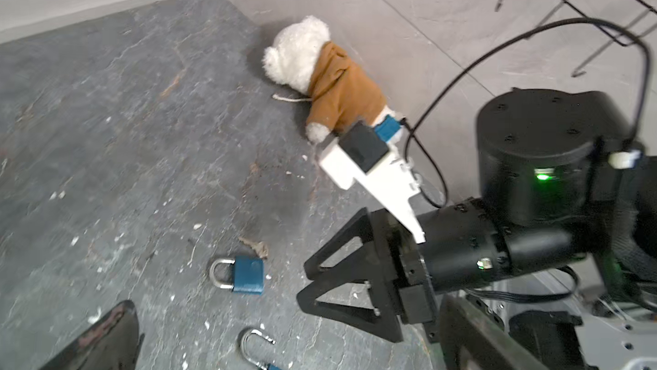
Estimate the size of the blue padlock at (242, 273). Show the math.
True span ≈ 6.4 cm
Edges: (208, 272), (263, 275)
Span in the image = √((263 − 208)² + (275 − 272)²) = 55 px
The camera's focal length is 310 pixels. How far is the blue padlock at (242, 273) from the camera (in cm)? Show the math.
Depth = focal length × true span / span in the image = 310 × 6.4 / 55 = 36.1 cm
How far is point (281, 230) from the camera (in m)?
0.422
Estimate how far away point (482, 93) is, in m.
0.550
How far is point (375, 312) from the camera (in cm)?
23.9
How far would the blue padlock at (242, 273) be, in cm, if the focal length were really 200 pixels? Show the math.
Depth = focal length × true span / span in the image = 200 × 6.4 / 55 = 23.3 cm
